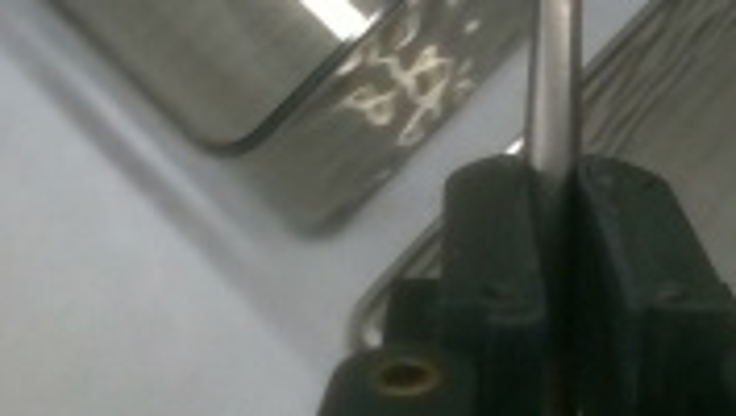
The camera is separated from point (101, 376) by 26.4 centimeters.
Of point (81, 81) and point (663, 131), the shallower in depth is point (663, 131).
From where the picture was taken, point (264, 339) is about 25.8 centimeters away.
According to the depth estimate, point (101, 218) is 27.9 centimeters from the camera.
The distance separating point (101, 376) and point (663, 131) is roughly 17.3 centimeters.
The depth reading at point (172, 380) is 26.0 centimeters.
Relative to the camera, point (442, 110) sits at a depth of 25.7 centimeters.
